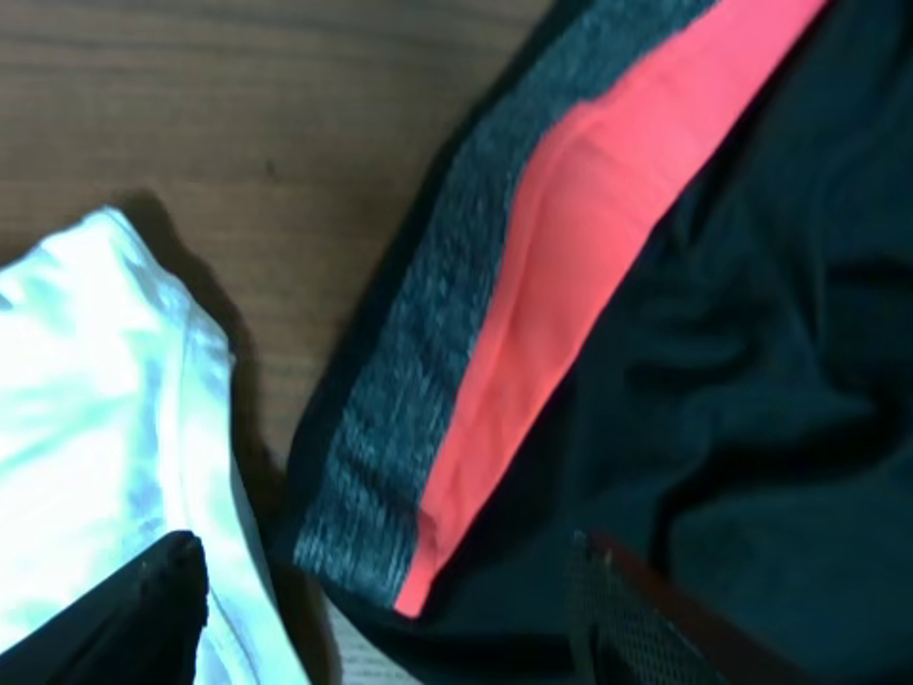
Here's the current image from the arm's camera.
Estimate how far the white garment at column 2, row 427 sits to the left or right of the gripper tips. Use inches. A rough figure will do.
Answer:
4 left
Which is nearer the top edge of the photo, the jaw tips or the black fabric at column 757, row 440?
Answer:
the black fabric at column 757, row 440
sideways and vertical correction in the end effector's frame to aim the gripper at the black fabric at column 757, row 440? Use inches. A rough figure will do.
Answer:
5 right, 2 down
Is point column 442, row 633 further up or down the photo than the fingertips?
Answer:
down
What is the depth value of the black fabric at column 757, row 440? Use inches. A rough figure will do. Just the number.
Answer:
9
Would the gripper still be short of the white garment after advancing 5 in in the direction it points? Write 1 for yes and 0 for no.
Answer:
0
